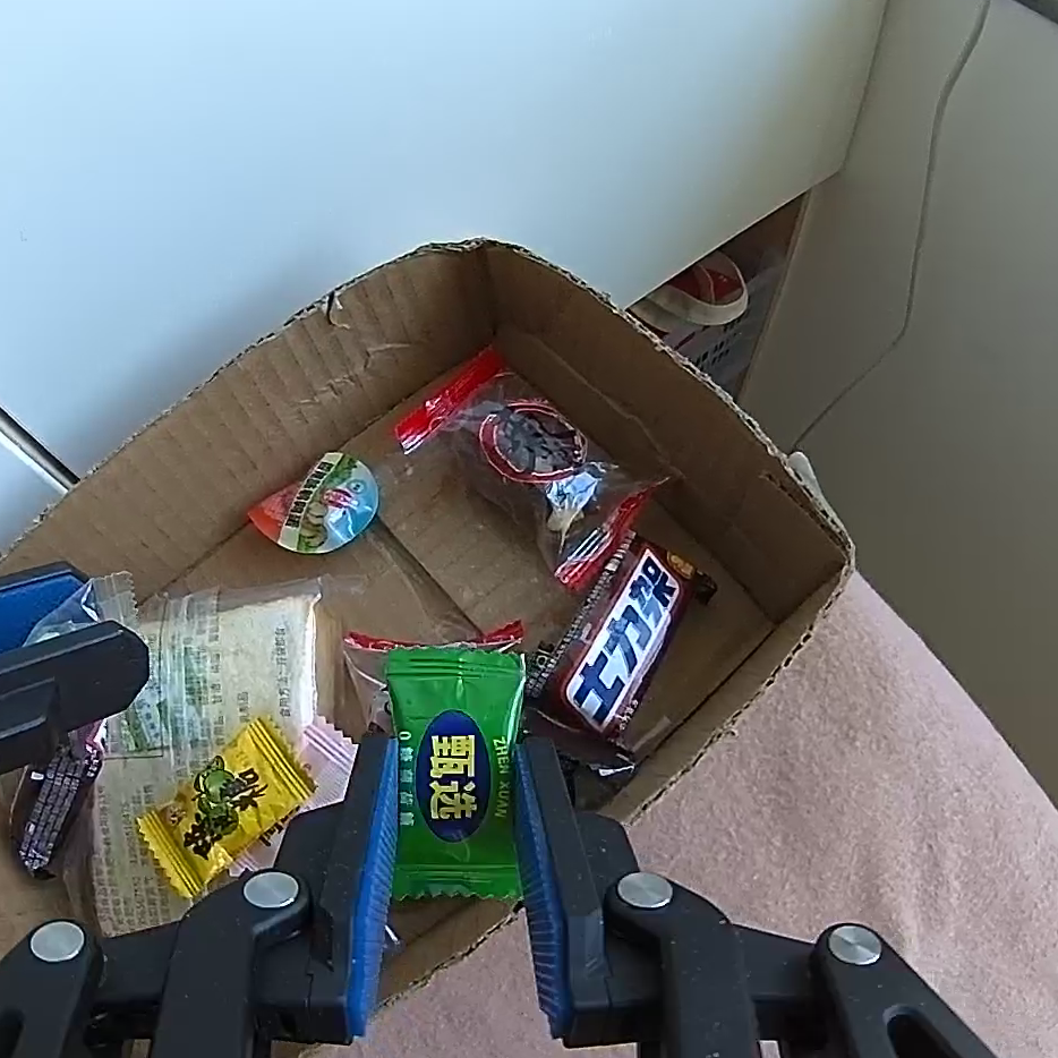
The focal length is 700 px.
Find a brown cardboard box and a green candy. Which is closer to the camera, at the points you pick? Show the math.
Brown cardboard box: pixel (162, 512), depth: about 22.9 cm
Green candy: pixel (458, 701), depth: about 12.5 cm
Comparison: 12.5 < 22.9
Closer: green candy
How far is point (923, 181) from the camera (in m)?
0.371
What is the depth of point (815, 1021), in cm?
6.0
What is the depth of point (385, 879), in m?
0.094
